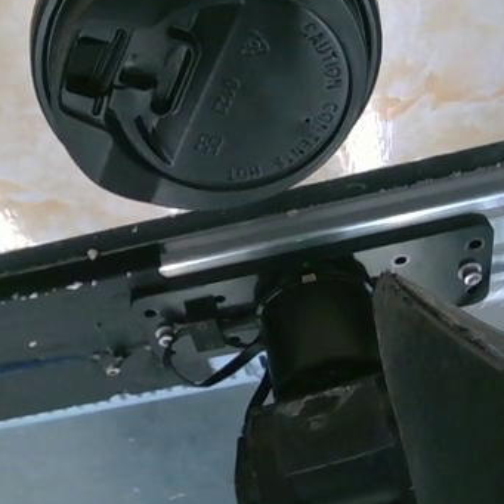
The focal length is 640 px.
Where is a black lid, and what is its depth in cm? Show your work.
Location: (206, 34)
Edge pixels: (33, 44), (379, 44)
Apparent size = 379 - 33 = 346 px
True size ≈ 8.4 cm
Distance = focal length × true size / apparent size = 640 × 8.4 / 346 = 15.5 cm
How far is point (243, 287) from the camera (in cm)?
35.6
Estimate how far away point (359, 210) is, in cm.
33.4
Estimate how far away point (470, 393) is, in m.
0.097
